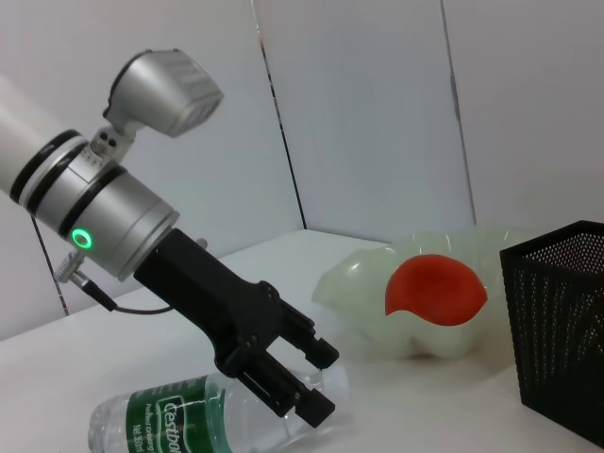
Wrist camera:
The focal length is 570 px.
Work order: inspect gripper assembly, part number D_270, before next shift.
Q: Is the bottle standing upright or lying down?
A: The bottle is lying on its side.
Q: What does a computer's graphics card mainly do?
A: Renders images for the display
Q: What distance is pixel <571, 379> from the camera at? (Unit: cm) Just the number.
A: 33.6
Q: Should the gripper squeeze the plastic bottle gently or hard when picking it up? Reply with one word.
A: Gently
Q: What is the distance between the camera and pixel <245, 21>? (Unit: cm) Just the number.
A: 89.3
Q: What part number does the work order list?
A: D_270
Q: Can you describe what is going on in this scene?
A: A silver and black robot arm with a two-fingered gripper reaches down over a clear plastic bottle with a green label on a white surface. Behind it are a pale, wavy-edged bowl with something red in it and a black mesh container at the right. White panels form the background.
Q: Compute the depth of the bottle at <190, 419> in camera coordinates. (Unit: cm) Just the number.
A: 37.7
